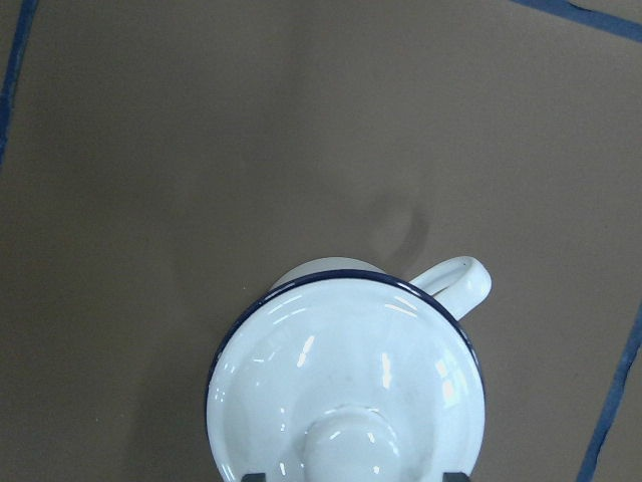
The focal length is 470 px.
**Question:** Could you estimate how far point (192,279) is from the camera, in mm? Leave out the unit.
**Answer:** 274

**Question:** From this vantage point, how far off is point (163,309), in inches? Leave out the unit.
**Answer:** 10.8

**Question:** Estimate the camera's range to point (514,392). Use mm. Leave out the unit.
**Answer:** 281

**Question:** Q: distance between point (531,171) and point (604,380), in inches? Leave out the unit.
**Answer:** 5.3

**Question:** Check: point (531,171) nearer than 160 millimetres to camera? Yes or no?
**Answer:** no

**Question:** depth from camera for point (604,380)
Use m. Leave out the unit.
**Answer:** 0.281

